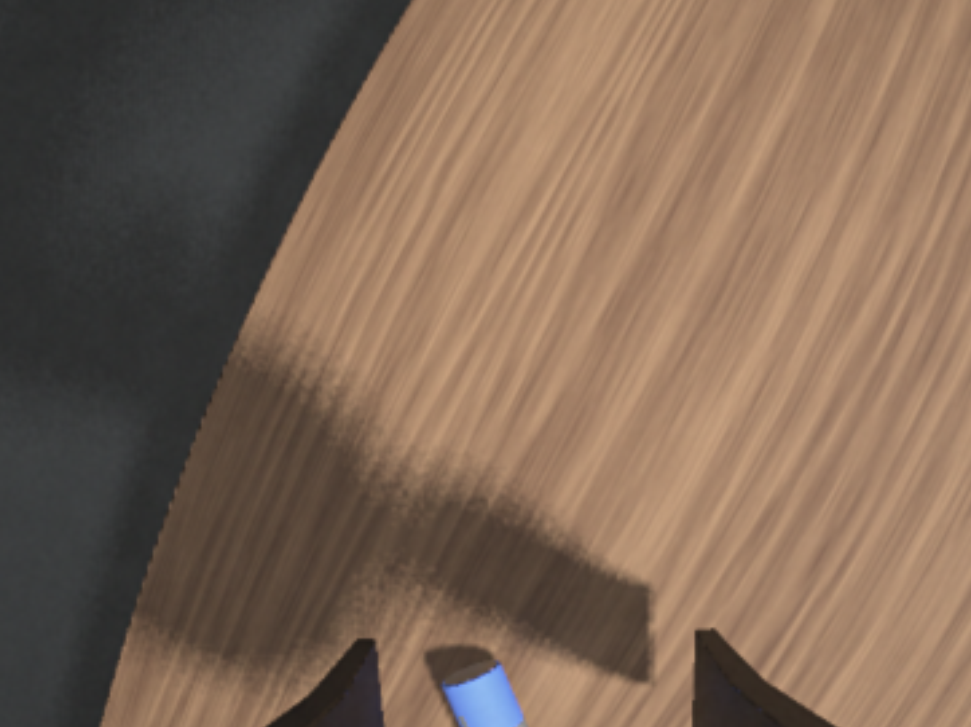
left or right to line up w/ the spot at (x=808, y=371)?
Right, I think.
Tool frame: the spot at (x=899, y=274)'s up/down offset from the tool axis (cm)?
Looks like 8.3 cm up.
What's the lateral misalignment of the spot at (x=899, y=274) relative to the jaws (cm)?
Close to 7.9 cm to the right.
How deep is the spot at (x=899, y=274) relative to the fingertips, in the gripper's pointing direction (cm)?
1.0 cm ahead.
How big a vertical shift, in the gripper frame, aims the gripper at the spot at (x=808, y=371) (cm)?
6.2 cm up in the tool frame.
